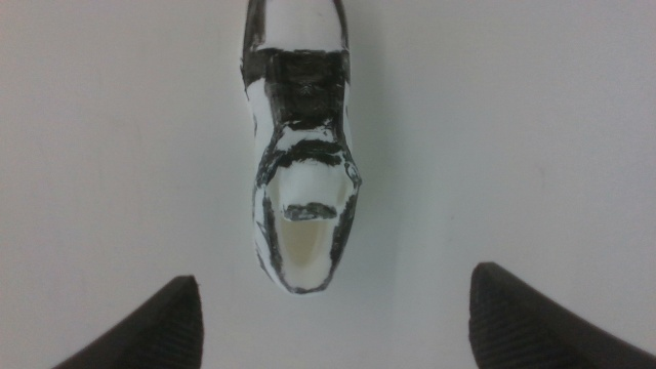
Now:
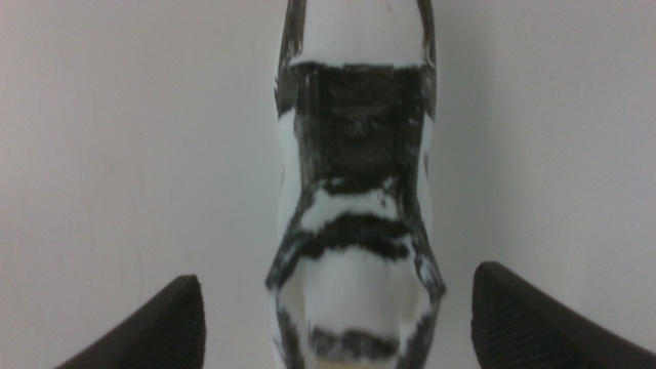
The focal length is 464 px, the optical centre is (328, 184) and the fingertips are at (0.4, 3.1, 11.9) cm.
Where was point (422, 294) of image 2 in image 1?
[349, 184]
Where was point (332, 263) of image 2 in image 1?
[297, 168]
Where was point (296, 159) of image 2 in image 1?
[268, 109]
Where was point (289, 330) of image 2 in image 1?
[269, 213]
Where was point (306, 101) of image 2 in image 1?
[272, 73]
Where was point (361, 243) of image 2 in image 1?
[313, 157]
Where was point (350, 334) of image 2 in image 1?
[310, 204]
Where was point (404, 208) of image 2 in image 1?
[337, 136]
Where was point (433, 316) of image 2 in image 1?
[355, 195]
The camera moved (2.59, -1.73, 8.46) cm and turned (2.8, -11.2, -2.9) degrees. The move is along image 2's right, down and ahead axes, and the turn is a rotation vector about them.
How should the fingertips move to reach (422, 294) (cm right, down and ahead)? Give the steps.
Match in image 1: (349, 184)
Lens distortion: small
Corrected for the turn = (349, 184) rotated by (-2.8, 11.2, 2.9) degrees = (441, 211)
Shift in y = 211 - 294 = -83 px
Pixels from centre = 211 - 184 = 27 px
Depth = (focal length * move down - pixels from centre * move ahead) / shift = (464 * (-1.73) - 27 * 8.46) / (-83) = (-802.72 - 228.42) / (-83) = -1031.14 / (-83) = 12.4 cm
Right of the camera = (x - centre x) * depth / focal length = (422 - 328) * 12.4 / 464 = 2.5 cm
Down from the camera = (y - centre y) * depth / focal length = (294 - 184) * 12.4 / 464 = 2.9 cm
Offset = (right, down, depth) - fingertips = (2.5, 2.9, 12.4) - (0.4, 3.1, 11.9) = (2.1, -0.2, 0.5) cm
Is that point where the fingertips would close? maybe
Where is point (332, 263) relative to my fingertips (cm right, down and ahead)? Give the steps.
Match in image 1: (297, 168)
Lens distortion: small
Corrected for the turn = (297, 168) rotated by (-2.8, 11.2, 2.9) degrees = (388, 191)
Shift in y = 191 - 263 = -72 px
Pixels from centre = 191 - 184 = 7 px
Depth = (focal length * move down - pixels from centre * move ahead) / shift = (464 * (-1.73) - 7 * 8.46) / (-72) = (-802.72 - 59.22) / (-72) = -861.94 / (-72) = 12.0 cm
Right of the camera = (x - centre x) * depth / focal length = (332 - 328) * 12.0 / 464 = 0.1 cm
Down from the camera = (y - centre y) * depth / focal length = (263 - 184) * 12.0 / 464 = 2.0 cm
Offset = (right, down, depth) - fingertips = (0.1, 2.0, 12.0) - (0.4, 3.1, 11.9) = (-0.3, -1.1, 0.1) cm
Is that point where the fingertips would close? yes
